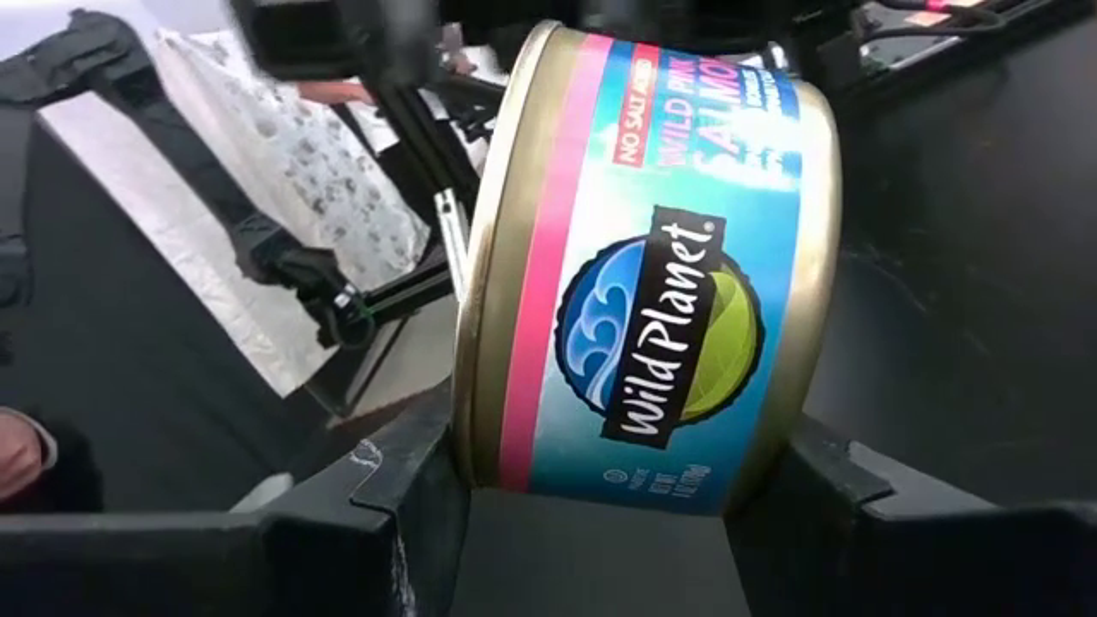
Work out how long the can at pixel [653, 240] is. (Unit: cm)

~7.0 cm

How much is the width of the can at pixel [653, 240], in cm?

~4.7 cm

Range to the can at pixel [653, 240], in cm?

~7.2 cm

